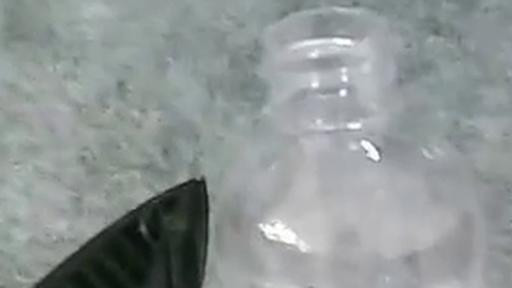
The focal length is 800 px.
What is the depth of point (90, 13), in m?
0.134
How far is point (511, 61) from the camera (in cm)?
13.8
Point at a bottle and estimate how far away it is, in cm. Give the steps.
Location: (348, 224)
Edge pixels: (217, 265), (481, 256)
Span in the image = √((481 - 217)² + (265 - 256)²) = 264 px
Physical span ≈ 4.9 cm
Depth = focal length · physical span / span in the image = 800 · 4.9 / 264 = 14.8 cm
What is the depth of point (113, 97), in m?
0.141
